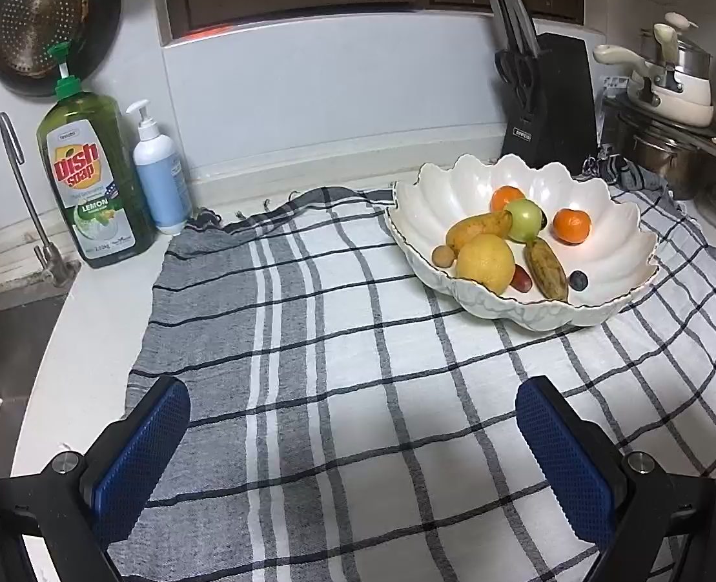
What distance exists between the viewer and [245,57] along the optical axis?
45.2 centimetres

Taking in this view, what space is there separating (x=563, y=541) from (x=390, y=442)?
142 millimetres

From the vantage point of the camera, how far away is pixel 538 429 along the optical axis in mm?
95

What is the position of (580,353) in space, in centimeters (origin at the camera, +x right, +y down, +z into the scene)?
(19.5, 5.7, 30.9)

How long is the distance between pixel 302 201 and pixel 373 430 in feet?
1.105

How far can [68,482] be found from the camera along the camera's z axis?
5.7 cm

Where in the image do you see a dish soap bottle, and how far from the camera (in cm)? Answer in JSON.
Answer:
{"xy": [88, 176], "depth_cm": 37.9}

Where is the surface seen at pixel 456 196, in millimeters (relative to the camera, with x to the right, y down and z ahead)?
(122, -114, 467)

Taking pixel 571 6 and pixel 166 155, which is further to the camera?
pixel 571 6

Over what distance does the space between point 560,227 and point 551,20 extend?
19.64 inches

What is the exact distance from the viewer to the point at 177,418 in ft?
0.317

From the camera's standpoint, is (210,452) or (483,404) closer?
(210,452)

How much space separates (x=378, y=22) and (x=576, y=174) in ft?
1.316

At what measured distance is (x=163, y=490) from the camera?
0.769 ft

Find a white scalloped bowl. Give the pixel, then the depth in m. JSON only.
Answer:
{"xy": [609, 220], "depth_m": 0.393}

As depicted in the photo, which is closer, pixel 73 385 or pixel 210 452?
pixel 210 452

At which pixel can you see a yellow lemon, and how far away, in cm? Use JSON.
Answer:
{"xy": [485, 261], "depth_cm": 33.0}

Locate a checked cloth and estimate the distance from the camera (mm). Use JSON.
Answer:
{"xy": [357, 376], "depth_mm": 314}

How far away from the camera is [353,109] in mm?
543

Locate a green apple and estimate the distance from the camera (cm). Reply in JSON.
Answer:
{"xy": [524, 219], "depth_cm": 39.9}

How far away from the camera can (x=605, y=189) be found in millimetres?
401

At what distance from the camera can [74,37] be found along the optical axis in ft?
1.045
